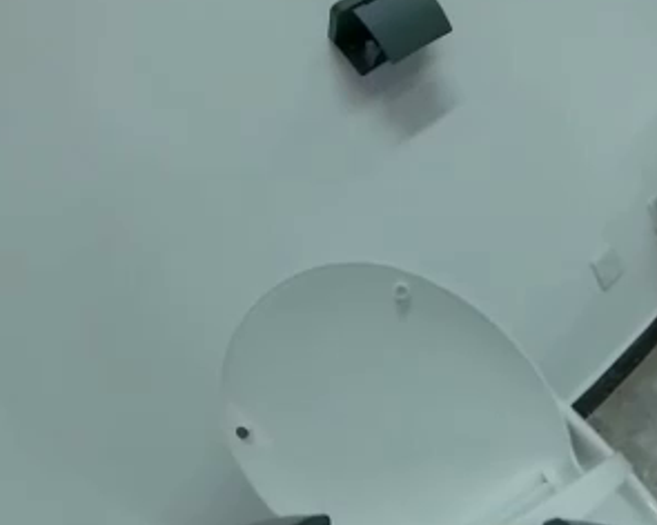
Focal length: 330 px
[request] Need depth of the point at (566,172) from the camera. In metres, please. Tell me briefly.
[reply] Along the camera's viewing axis, the point at (566,172) is 0.627 metres out.
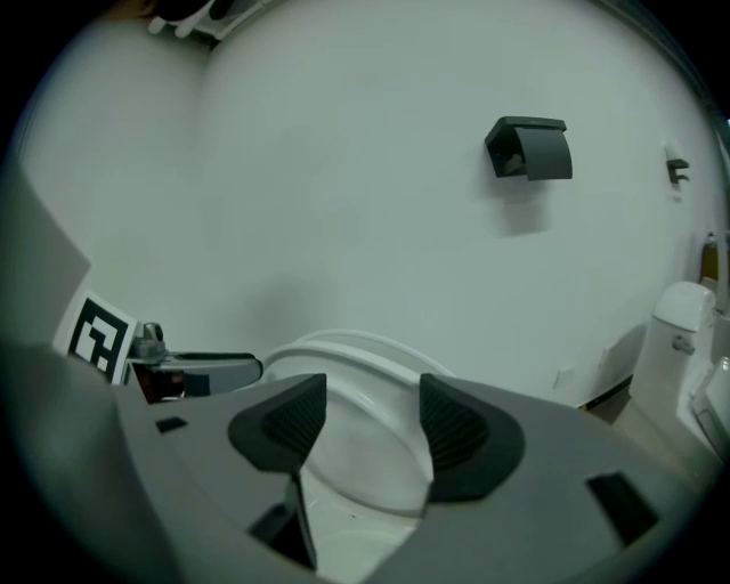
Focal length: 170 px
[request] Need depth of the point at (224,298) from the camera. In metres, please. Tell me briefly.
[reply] Along the camera's viewing axis, the point at (224,298) is 0.601 metres out.
